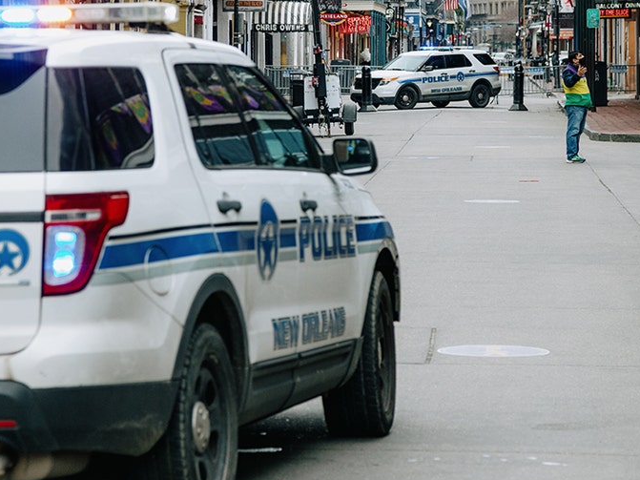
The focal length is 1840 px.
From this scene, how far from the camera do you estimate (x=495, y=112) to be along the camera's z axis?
2005 inches

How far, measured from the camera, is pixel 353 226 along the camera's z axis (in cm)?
736

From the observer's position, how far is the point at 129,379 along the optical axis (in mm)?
5237

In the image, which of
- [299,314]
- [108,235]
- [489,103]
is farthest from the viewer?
[489,103]

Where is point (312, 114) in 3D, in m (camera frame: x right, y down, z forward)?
(-0.16, -2.57, 37.66)

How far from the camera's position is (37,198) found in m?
5.13

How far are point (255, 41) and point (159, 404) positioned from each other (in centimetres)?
6250

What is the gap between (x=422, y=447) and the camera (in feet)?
24.3

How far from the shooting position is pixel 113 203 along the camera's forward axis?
5227mm

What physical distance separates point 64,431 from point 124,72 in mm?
1170

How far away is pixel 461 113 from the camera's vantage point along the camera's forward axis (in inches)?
1980

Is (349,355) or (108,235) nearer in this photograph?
(108,235)

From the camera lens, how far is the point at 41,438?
5107mm

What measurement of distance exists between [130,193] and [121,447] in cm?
73

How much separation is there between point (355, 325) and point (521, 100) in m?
44.9

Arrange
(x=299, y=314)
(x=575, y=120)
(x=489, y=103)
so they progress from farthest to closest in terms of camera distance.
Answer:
(x=489, y=103) > (x=575, y=120) > (x=299, y=314)

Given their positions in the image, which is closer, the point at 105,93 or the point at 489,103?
the point at 105,93

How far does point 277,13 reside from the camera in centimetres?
5492

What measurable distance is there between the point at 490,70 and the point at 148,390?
1953 inches

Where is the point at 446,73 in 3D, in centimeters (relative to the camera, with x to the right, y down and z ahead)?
(371, -488, 5356)

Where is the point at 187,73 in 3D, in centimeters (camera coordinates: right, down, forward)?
(-44, -55, 612)

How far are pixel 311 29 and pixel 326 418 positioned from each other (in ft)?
190

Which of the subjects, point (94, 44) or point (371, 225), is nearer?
point (94, 44)
